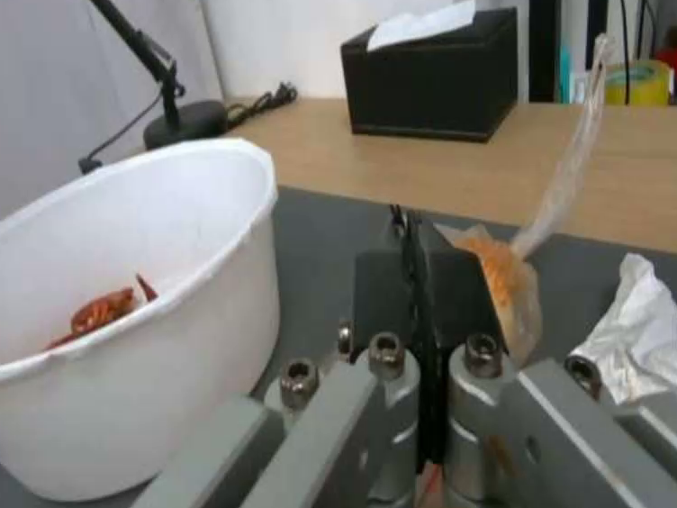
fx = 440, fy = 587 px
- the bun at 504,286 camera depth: 25.6 cm
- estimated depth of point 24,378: 20.9 cm
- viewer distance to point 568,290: 30.2 cm
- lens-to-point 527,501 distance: 7.9 cm
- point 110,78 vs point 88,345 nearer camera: point 88,345
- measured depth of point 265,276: 29.5 cm
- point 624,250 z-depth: 31.7 cm
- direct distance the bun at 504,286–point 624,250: 13.4 cm
